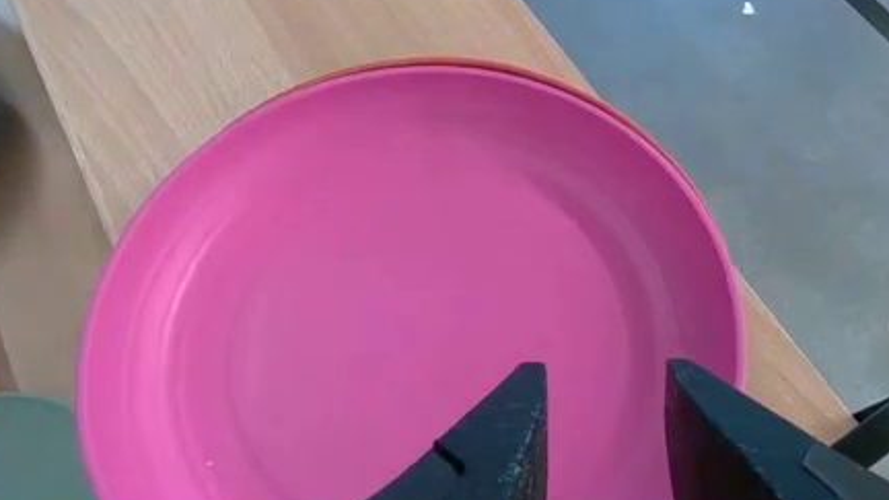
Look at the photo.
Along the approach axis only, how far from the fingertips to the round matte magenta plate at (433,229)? About 5.2 inches.
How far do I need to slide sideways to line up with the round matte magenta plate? Just about 2.0 inches to the left.
